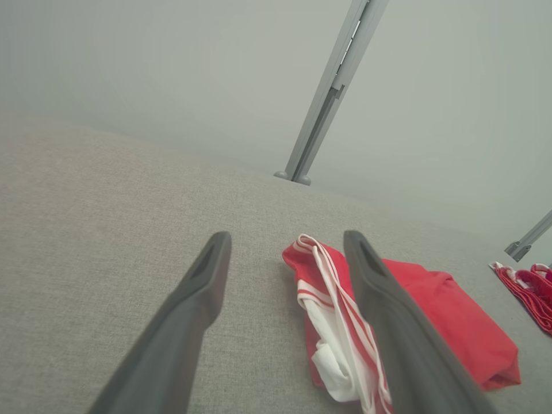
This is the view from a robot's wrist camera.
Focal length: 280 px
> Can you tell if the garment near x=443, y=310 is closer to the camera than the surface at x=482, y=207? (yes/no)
yes
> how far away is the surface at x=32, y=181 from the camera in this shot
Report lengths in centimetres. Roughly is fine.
around 28 cm
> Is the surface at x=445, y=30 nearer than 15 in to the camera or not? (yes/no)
no
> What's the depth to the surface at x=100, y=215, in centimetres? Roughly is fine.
around 27 cm
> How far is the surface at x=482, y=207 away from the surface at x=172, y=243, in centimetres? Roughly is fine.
around 101 cm
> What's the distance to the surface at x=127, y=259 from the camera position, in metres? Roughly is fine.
around 0.24 m
